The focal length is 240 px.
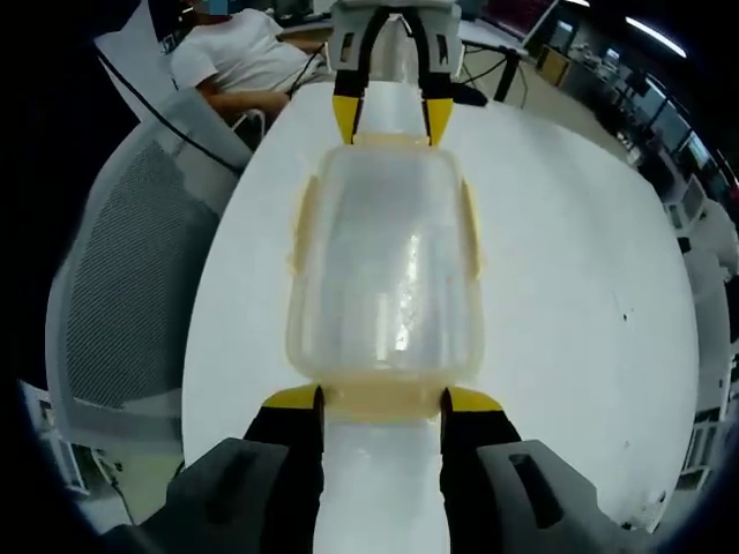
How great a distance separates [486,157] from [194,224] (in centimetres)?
42.4

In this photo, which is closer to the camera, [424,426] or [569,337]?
[424,426]

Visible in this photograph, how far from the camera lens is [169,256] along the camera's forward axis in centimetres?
21.9

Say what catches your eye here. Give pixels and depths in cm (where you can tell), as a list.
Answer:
- chair (128, 276)
- person (237, 59)
- container (388, 264): 19.0 cm

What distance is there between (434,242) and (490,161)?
22.4 cm

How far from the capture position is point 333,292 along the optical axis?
184 mm

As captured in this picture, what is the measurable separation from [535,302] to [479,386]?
11.2 cm

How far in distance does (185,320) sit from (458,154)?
449 millimetres

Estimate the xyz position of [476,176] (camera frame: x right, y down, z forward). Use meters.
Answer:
(0.132, -0.143, 0.294)

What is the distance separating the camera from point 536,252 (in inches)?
10.00

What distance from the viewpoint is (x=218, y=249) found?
0.245 m

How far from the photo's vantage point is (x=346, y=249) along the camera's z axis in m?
0.193

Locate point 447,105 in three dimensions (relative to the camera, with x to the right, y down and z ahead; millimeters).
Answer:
(51, -132, 145)

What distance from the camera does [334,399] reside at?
0.114 metres

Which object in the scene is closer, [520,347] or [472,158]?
[520,347]

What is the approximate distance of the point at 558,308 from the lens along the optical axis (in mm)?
229

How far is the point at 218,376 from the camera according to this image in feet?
0.639

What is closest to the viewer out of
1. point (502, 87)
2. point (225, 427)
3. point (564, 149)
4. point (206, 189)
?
point (225, 427)
